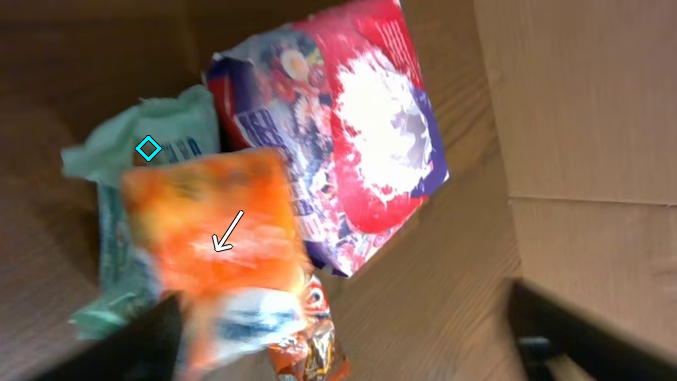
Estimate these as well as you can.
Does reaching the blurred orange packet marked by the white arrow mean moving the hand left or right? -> Left
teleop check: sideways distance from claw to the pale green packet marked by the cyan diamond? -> Left: 7.4 cm
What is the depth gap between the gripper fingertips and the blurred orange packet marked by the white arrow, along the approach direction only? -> 3.0 cm
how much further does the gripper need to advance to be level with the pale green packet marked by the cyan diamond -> 5.7 cm
